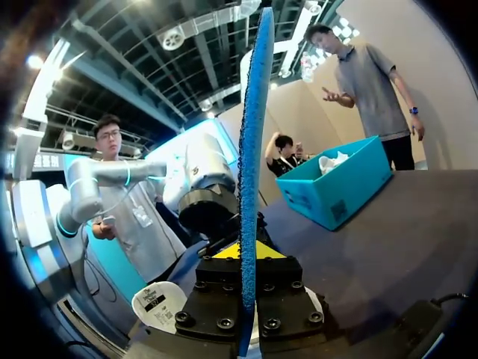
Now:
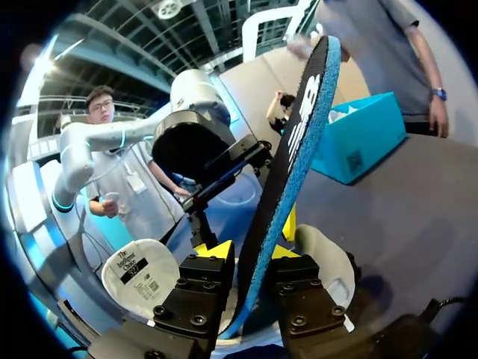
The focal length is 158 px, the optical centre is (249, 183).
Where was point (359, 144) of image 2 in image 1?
[343, 194]
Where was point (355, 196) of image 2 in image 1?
[337, 241]
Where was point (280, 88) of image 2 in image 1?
[276, 128]
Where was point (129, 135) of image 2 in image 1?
[133, 174]
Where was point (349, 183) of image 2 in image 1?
[334, 229]
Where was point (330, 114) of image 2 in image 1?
[320, 161]
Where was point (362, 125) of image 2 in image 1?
[346, 175]
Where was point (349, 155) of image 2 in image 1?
[333, 206]
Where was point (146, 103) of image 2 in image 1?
[146, 134]
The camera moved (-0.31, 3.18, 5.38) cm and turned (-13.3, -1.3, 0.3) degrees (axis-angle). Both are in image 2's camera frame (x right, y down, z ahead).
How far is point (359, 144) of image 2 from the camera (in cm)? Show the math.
Match in image 1: (343, 194)
Lens distortion: too large to triangulate
Estimated depth ≈ 27.5 cm
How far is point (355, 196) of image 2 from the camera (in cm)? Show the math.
Match in image 1: (337, 241)
Lens distortion: too large to triangulate
Estimated depth ≈ 25.8 cm
